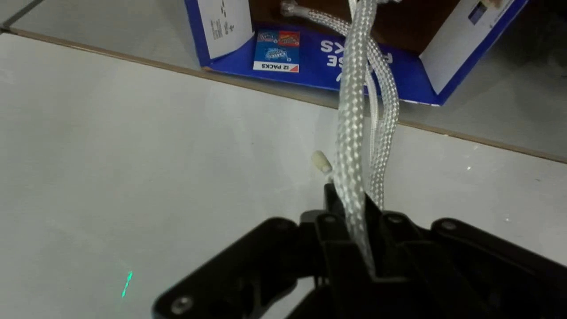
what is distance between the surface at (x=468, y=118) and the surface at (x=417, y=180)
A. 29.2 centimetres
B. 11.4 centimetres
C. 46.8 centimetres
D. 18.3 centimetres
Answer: B. 11.4 centimetres
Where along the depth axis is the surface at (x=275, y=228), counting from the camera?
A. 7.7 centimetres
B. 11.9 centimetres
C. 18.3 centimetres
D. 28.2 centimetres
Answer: B. 11.9 centimetres
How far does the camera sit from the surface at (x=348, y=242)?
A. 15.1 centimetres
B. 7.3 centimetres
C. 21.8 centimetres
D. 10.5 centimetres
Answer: D. 10.5 centimetres
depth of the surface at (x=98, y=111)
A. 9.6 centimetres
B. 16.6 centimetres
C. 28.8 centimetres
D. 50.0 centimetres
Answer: C. 28.8 centimetres
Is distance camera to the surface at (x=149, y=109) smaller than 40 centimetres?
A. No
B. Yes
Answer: B. Yes
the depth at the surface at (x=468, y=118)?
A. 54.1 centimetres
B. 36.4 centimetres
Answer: B. 36.4 centimetres
